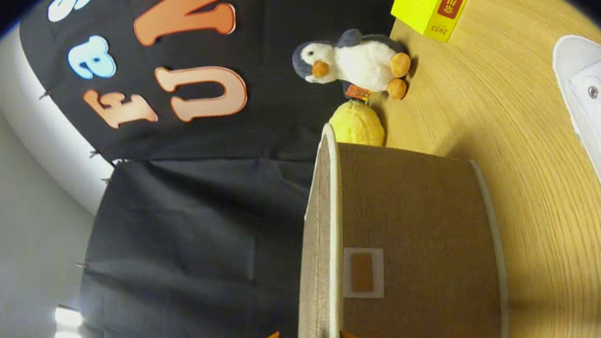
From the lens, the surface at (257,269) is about 94.8 centimeters away.
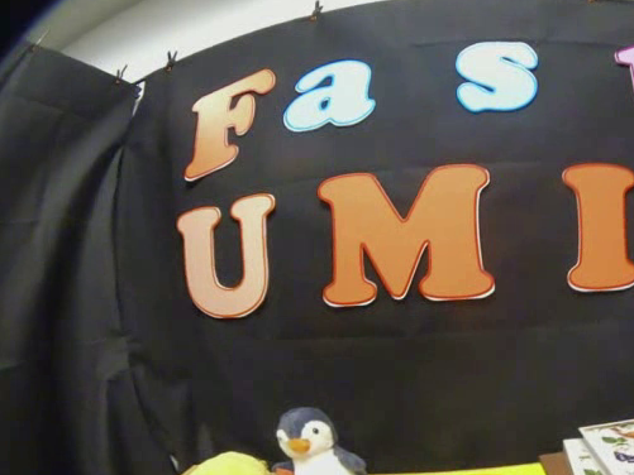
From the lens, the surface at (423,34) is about 92.9 centimeters away.
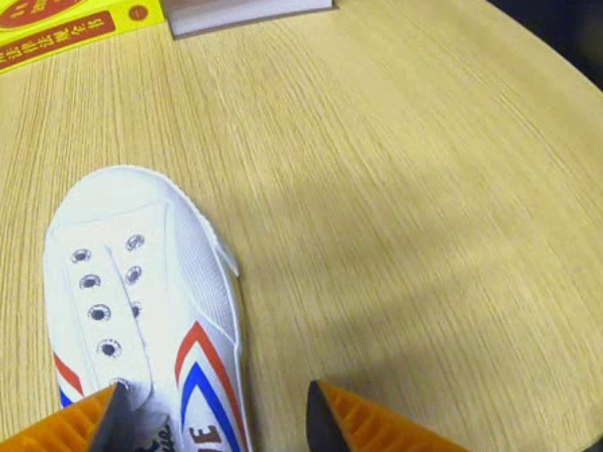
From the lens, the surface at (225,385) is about 14.2 centimeters away.
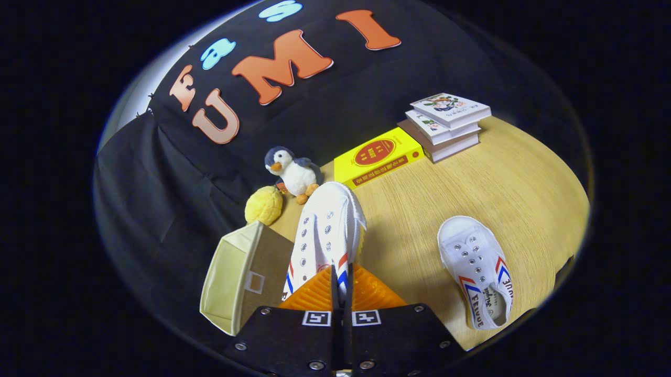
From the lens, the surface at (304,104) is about 59.9 centimeters away.
